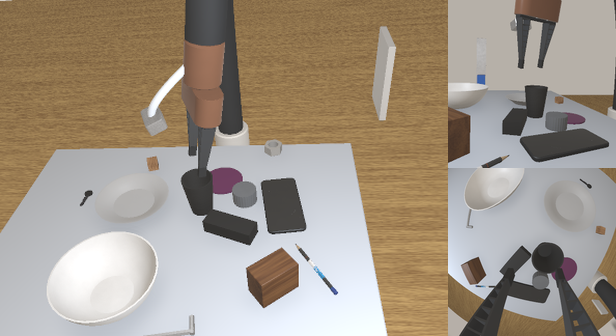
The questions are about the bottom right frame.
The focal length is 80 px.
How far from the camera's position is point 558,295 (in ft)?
0.937

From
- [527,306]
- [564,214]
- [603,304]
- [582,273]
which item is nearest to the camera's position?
[564,214]

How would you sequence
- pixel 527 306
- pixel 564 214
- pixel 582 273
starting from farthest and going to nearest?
pixel 527 306 > pixel 582 273 > pixel 564 214

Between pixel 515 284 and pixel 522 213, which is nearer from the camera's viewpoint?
pixel 522 213

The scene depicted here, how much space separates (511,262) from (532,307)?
23.2 centimetres

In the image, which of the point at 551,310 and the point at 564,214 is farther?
the point at 551,310

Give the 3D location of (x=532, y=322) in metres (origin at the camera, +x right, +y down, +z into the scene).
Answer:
(-0.040, 1.705, 1.536)

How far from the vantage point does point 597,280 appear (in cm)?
24.0

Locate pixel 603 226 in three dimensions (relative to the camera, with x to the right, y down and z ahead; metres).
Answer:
(0.248, -0.097, 0.210)

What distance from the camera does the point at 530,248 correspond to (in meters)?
0.248

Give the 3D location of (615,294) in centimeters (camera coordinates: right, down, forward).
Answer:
(25.8, 13.3, 14.3)

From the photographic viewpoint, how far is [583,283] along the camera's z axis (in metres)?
0.268

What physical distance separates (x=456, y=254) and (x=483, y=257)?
17.0 cm

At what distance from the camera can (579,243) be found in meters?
0.233

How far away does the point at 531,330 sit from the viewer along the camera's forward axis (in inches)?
65.68

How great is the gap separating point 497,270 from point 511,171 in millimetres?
335

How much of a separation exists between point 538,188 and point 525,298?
37.8cm

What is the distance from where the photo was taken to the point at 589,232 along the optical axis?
222mm

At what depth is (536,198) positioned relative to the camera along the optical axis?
21.2 centimetres

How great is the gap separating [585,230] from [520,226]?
0.663ft

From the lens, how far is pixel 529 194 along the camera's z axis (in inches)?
8.24

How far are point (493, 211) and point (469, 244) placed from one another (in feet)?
0.501

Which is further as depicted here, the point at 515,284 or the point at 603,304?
the point at 603,304
